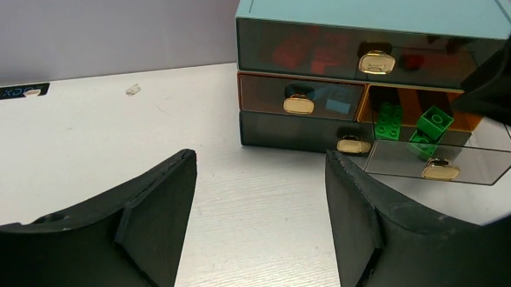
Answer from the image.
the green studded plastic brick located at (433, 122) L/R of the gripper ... Right
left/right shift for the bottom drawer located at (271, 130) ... 0.004 meters to the right
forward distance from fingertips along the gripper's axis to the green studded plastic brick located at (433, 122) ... 0.191 meters
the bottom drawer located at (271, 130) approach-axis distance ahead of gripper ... 0.229 meters
